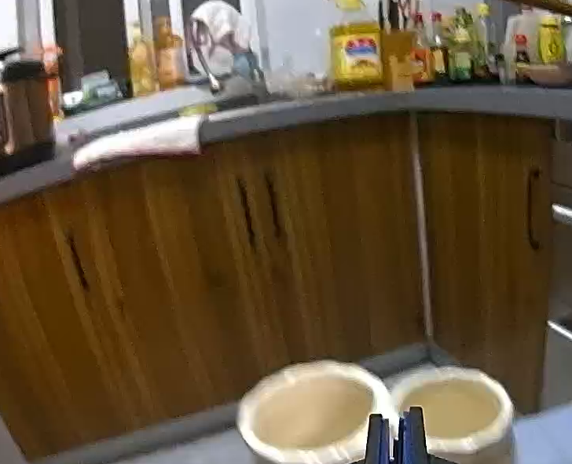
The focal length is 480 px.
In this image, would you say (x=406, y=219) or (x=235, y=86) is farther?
(x=235, y=86)

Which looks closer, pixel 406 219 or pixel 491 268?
pixel 491 268

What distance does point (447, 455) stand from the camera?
9.57 inches

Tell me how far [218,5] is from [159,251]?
2.409ft

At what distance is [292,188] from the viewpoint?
3.686 feet

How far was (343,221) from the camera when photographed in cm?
117.9

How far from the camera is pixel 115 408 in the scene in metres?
1.14

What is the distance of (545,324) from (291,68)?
114.6 centimetres

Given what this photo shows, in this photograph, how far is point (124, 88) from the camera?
1525mm

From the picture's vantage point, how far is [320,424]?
0.931ft

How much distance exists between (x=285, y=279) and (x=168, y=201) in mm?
341

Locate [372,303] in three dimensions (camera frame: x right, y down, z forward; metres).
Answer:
(0.226, 0.188, 1.256)

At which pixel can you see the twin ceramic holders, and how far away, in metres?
(317, 415), 0.283 metres

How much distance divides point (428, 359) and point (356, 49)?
98.5 cm

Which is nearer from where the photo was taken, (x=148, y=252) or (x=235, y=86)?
(x=148, y=252)

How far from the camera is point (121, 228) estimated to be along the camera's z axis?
41.02 inches

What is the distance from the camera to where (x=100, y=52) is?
1.55 metres

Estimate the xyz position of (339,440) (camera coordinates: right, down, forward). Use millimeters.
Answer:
(31, 132, 287)
